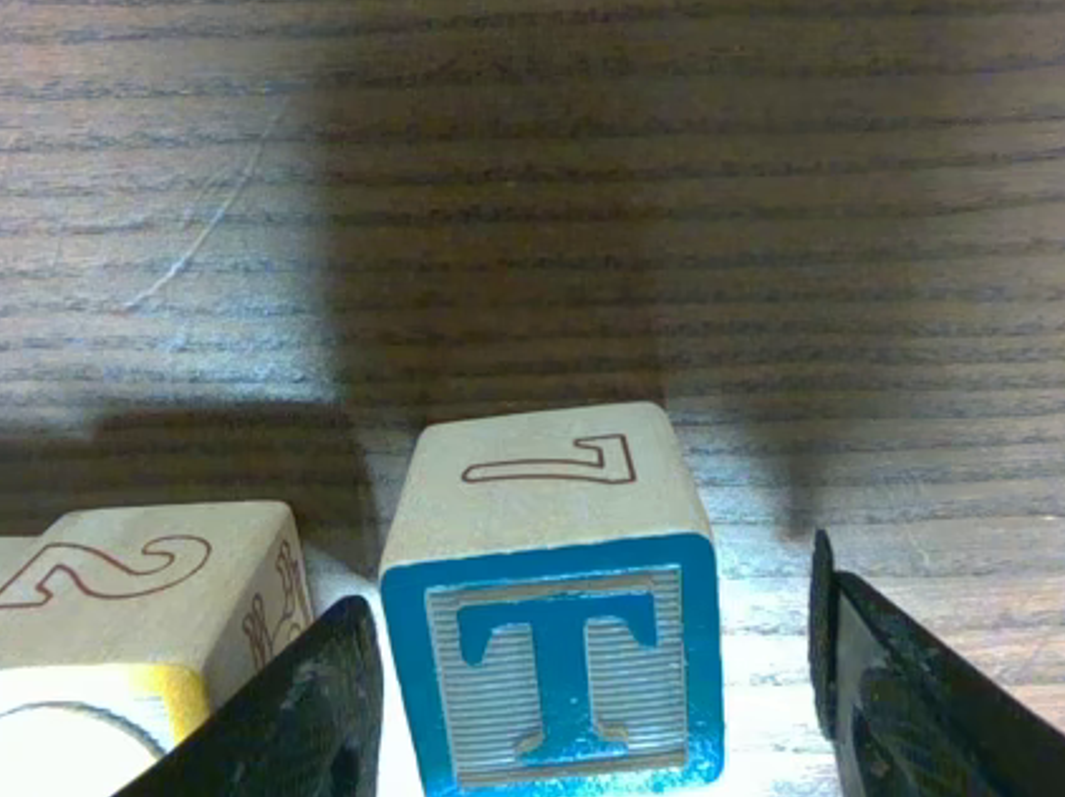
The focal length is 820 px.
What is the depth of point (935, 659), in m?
0.07
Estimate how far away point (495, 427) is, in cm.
9.7
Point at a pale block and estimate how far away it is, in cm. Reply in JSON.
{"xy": [147, 606], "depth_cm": 8.3}
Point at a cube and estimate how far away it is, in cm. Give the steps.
Location: (551, 558)
Endpoints: (387, 622), (716, 589)
Size in the image = sqrt((716 - 387)**2 + (622 - 589)**2) = 331 px
Real size ~ 3.1 cm
Distance = focal length * real size / size in the image = 820 * 3.1 / 331 = 7.7 cm
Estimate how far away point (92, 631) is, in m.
0.08
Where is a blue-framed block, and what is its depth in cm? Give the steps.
Location: (556, 644)
Endpoints: (403, 688), (717, 657)
Size in the image = sqrt((717 - 403)**2 + (688 - 657)**2) = 316 px
Real size ~ 3.1 cm
Distance = focal length * real size / size in the image = 820 * 3.1 / 316 = 8.0 cm
